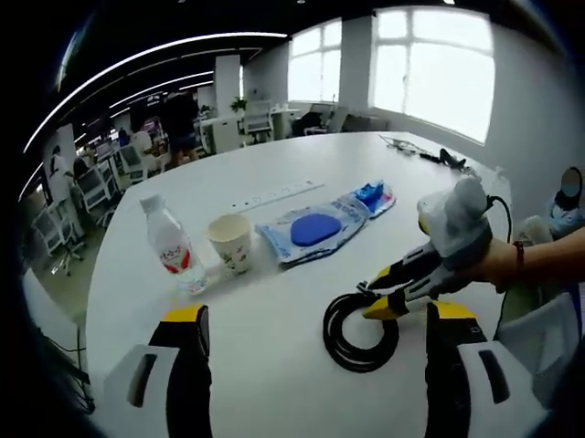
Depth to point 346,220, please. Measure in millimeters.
409 mm
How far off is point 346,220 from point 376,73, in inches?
111.8 in
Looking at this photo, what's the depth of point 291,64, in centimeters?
323.8 cm
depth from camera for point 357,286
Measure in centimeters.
27.6 cm
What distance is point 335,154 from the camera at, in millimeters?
804 mm
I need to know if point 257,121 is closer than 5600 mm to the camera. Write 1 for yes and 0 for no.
1
